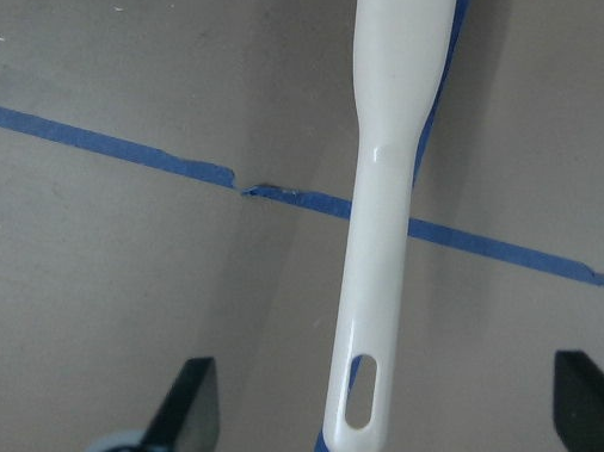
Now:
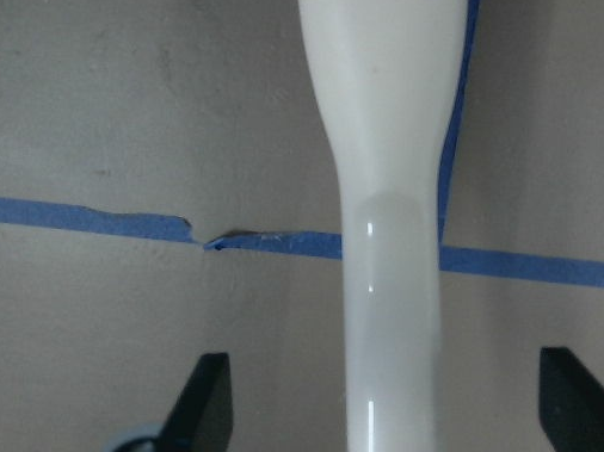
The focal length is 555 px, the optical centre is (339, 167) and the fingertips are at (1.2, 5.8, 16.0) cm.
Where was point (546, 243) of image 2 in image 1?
[474, 225]
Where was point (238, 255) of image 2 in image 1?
[263, 202]
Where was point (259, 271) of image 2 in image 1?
[276, 216]
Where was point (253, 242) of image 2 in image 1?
[276, 194]
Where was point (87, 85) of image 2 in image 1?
[186, 67]
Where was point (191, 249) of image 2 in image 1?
[231, 193]
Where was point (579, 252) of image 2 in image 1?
[495, 234]
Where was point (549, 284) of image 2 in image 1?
[473, 254]
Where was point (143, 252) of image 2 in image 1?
[196, 189]
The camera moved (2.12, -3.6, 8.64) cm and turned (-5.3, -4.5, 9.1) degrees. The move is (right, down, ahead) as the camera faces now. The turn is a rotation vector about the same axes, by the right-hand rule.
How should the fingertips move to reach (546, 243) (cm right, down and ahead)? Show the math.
Same point in image 1: (474, 225)
Lens distortion: small
Without the rotation = (474, 225) rotated by (5.3, 4.5, -9.1) degrees = (524, 148)
Parallax in y = 148 - 243 = -95 px
Pixels from centre = 148 - 167 = -19 px
Depth = (focal length * move down - pixels from centre * move ahead) / parallax = (555 * (-3.6) - (-19) * 8.64) / (-95) = (-1998 - (-164.16)) / (-95) = -1833.84 / (-95) = 19.3 cm
Right of the camera = (x - centre x) * depth / focal length = (546 - 339) * 19.3 / 555 = 7.2 cm
Down from the camera = (y - centre y) * depth / focal length = (243 - 167) * 19.3 / 555 = 2.6 cm
From the fingertips = (right, down, depth) - fingertips = (7.2, 2.6, 19.3) - (1.2, 5.8, 16.0) = (6.0, -3.2, 3.3) cm
Would closing now pinch that exact spot? no
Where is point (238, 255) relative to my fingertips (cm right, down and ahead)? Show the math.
Same point in image 1: (263, 202)
Lens distortion: small
Without the rotation = (263, 202) rotated by (5.3, 4.5, -9.1) degrees = (309, 159)
Parallax in y = 159 - 255 = -96 px
Pixels from centre = 159 - 167 = -8 px
Depth = (focal length * move down - pixels from centre * move ahead) / parallax = (555 * (-3.6) - (-8) * 8.64) / (-96) = (-1998 - (-69.12)) / (-96) = -1928.88 / (-96) = 20.1 cm
Right of the camera = (x - centre x) * depth / focal length = (238 - 339) * 20.1 / 555 = -3.7 cm
Down from the camera = (y - centre y) * depth / focal length = (255 - 167) * 20.1 / 555 = 3.2 cm
From the fingertips = (right, down, depth) - fingertips = (-3.7, 3.2, 20.1) - (1.2, 5.8, 16.0) = (-4.9, -2.6, 4.1) cm
Would closing now pinch that exact spot? no
